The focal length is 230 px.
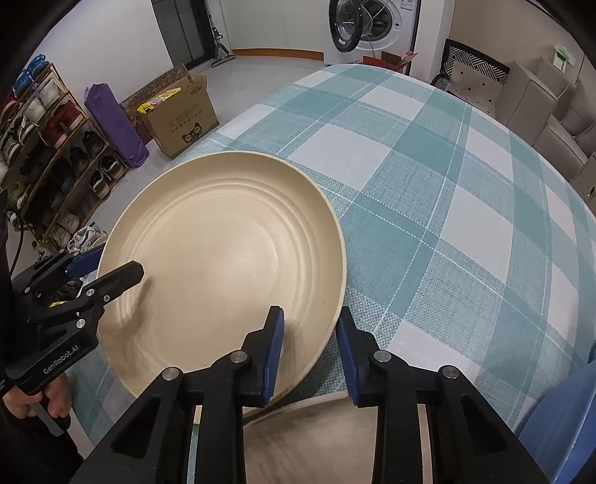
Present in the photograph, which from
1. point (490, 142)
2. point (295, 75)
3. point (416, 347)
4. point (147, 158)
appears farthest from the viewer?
point (295, 75)

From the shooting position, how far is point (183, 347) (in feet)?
0.42

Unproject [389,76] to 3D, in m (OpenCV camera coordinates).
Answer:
(0.139, -0.311, 0.283)

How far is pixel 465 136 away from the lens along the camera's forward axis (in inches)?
8.41

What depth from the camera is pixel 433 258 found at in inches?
5.98

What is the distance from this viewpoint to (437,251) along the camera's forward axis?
154 millimetres

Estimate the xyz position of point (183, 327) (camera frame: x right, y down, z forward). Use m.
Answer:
(-0.086, 0.048, 0.136)

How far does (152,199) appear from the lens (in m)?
0.17

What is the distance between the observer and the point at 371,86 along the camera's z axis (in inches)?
10.40

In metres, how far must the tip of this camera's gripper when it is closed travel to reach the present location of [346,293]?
0.03

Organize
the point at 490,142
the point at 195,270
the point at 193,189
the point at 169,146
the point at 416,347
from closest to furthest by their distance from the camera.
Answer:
1. the point at 416,347
2. the point at 195,270
3. the point at 193,189
4. the point at 490,142
5. the point at 169,146

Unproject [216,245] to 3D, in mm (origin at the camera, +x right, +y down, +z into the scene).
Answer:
(-68, -9, 160)

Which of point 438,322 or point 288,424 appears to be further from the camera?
point 438,322

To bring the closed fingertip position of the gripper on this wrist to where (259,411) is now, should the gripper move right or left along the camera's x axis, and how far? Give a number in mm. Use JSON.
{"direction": "left", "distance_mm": 26}

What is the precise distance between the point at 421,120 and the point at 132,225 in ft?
1.11

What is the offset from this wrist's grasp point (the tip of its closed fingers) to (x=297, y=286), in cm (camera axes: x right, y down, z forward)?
(-0.9, -1.8, 1.4)

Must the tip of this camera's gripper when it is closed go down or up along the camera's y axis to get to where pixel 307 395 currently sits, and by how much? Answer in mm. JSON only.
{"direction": "down", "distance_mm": 47}

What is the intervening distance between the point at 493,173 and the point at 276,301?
0.27m

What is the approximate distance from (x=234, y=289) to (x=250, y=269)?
1.7 cm

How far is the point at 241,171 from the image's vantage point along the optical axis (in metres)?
0.17

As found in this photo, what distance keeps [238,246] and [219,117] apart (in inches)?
47.89

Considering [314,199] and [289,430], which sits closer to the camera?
[289,430]

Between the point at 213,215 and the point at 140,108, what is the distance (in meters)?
1.03

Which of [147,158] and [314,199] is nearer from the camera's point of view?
[314,199]

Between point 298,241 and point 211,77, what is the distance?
213.0 centimetres

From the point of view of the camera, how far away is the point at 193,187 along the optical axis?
17.6cm

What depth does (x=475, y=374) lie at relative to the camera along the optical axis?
0.12 meters
